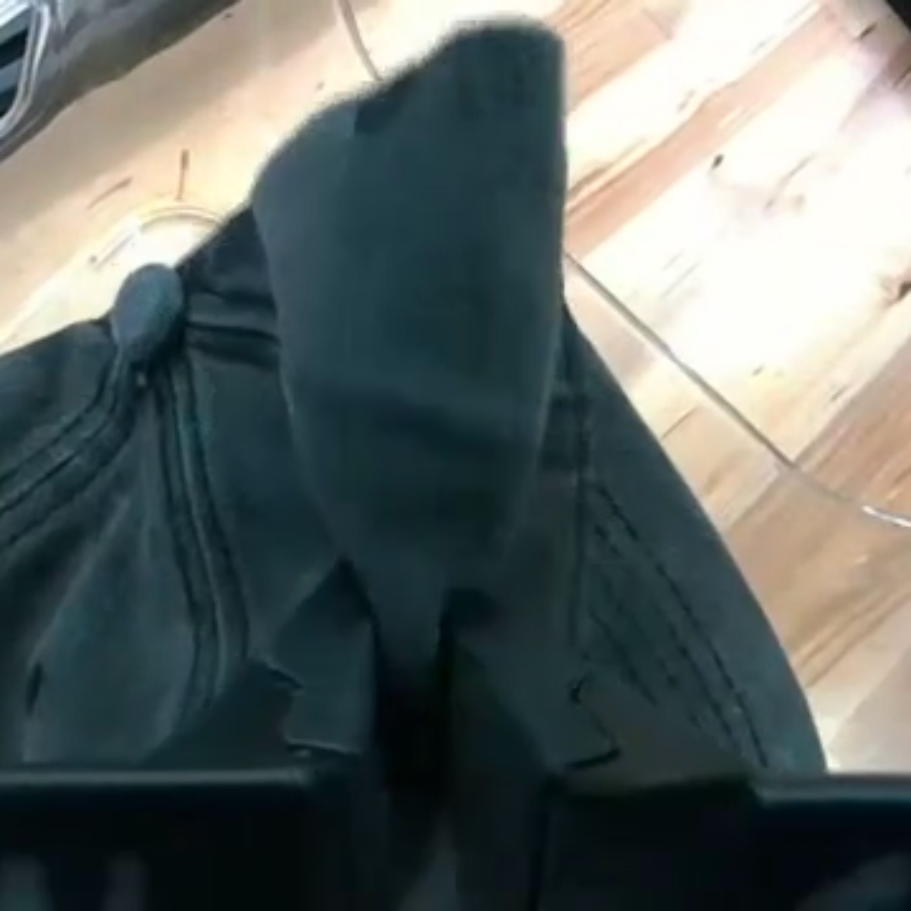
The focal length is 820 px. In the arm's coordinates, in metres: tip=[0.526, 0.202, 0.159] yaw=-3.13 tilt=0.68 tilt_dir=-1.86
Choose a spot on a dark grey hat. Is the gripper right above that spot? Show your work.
Dark grey hat: at (360, 557)
Where the gripper would land: (269, 662)
Error right in the picture ≈ -0.012 m (measured in the arm's xy plane; from this camera angle, the point appears right of the landing spot)
Error up in the picture ≈ 0.004 m
Picture right, in the arm's axes = (cos(yaw), sin(yaw)) = (cos(-3.13), sin(-3.13)) = (-1.000, -0.012)
Picture up, in the arm's axes = (-sin(yaw), cos(yaw)) = (0.012, -1.000)
Move = error right × picture right + error up × picture up = -0.012 × (-1.000, -0.012) + 0.004 × (0.012, -1.000) = (0.012, -0.004) m
New position = tip + move = (0.526, 0.202) + (0.012, -0.004) = (0.538, 0.198) m
Length of the move = √(0.012² + (-0.004)²) = 0.013 m
Lined up (within 0.02 m)? 0.013 < 0.02, so yes
